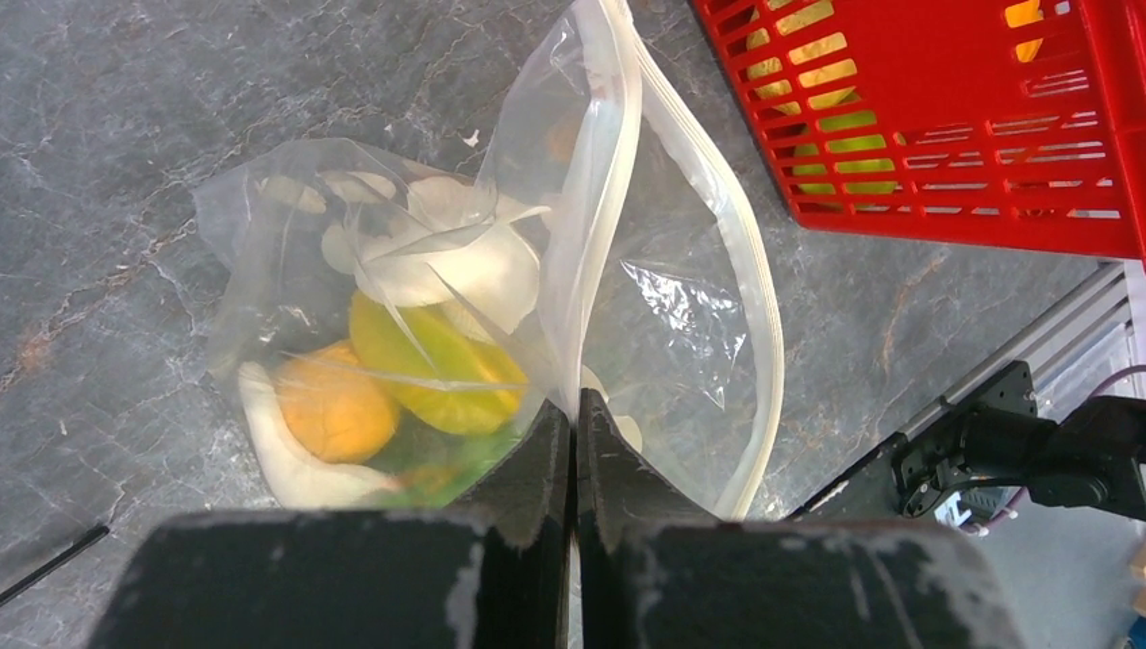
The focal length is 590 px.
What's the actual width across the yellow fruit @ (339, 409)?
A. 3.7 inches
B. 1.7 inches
B
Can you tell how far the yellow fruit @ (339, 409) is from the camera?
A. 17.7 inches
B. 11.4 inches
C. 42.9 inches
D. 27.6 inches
B
